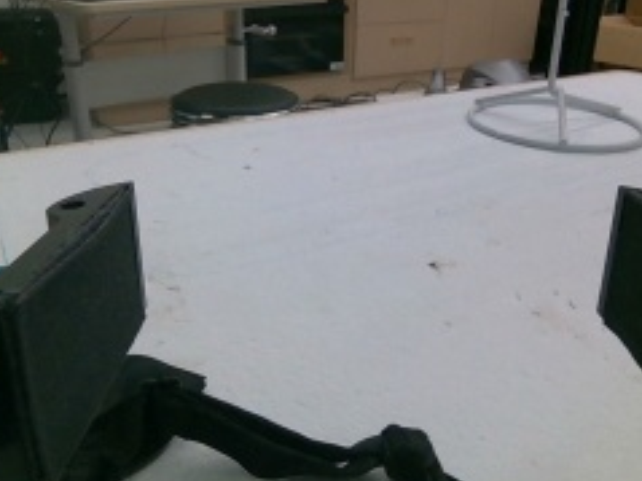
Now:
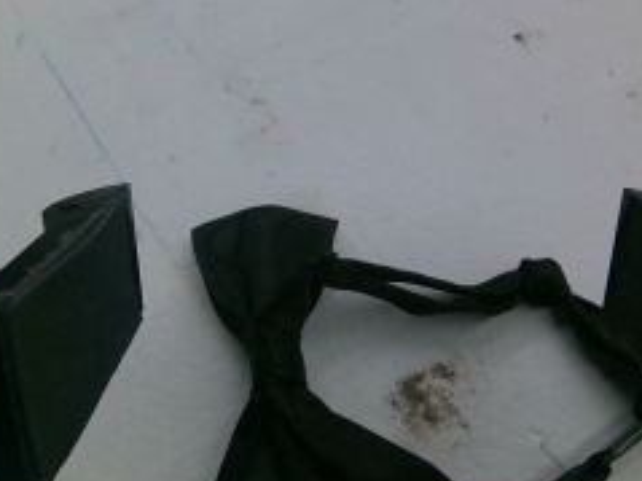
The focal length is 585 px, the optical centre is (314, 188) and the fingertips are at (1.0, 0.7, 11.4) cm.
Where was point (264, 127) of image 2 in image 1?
[171, 307]
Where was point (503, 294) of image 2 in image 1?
[357, 452]
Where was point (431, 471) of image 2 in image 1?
out of view
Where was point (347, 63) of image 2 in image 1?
[268, 269]
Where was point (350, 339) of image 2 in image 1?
out of view
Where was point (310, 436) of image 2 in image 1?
out of view
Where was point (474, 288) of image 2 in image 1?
[328, 446]
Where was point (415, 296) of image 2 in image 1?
[261, 452]
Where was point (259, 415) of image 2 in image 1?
out of view
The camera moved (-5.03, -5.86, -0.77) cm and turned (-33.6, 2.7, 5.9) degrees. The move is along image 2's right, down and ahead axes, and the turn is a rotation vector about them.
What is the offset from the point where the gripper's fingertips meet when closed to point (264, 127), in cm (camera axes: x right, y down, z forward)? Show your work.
Same point in image 1: (171, 307)
Lens distortion: small
With the camera's turn undone = (171, 307) rotated by (33.6, -2.7, -5.9) degrees = (128, -32)
Parallax in y = -32 − 127 = -159 px
Pixels from centre = -32 − 188 = -220 px
Depth = (focal length × move down − pixels from centre × move ahead) ÷ parallax = (585 × (-5.86) − (-220) × (-0.77)) ÷ (-159) = (-3428.1 − 169.4) ÷ (-159) = -3597.5 ÷ (-159) = 22.6 cm
Right of the camera = (x − centre x) × depth ÷ focal length = (264 − 314) × 22.6 ÷ 585 = -1.9 cm
Down from the camera = (y − centre y) × depth ÷ focal length = (127 − 188) × 22.6 ÷ 585 = -2.4 cm
From the fingertips = (right, down, depth) − fingertips = (-1.9, -2.4, 22.6) − (1.0, 0.7, 11.4) = (-2.9, -3.1, 11.2) cm
Is that point where the fingertips would close? no
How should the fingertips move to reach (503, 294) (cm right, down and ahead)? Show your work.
Same point in image 1: (357, 452)
Lens distortion: small
With the camera's turn undone = (357, 452) rotated by (33.6, -2.7, -5.9) degrees = (334, 88)
Parallax in y = 88 − 294 = -206 px
Pixels from centre = 88 − 188 = -100 px
Depth = (focal length × move down − pixels from centre × move ahead) ÷ parallax = (585 × (-5.86) − (-100) × (-0.77)) ÷ (-206) = (-3428.1 − 77) ÷ (-206) = -3505.1 ÷ (-206) = 17.0 cm
Right of the camera = (x − centre x) × depth ÷ focal length = (503 − 314) × 17.0 ÷ 585 = 5.5 cm
Down from the camera = (y − centre y) × depth ÷ focal length = (294 − 188) × 17.0 ÷ 585 = 3.1 cm
From the fingertips = (right, down, depth) − fingertips = (5.5, 3.1, 17.0) − (1.0, 0.7, 11.4) = (4.5, 2.4, 5.6) cm
Is that point where the fingertips would close? no
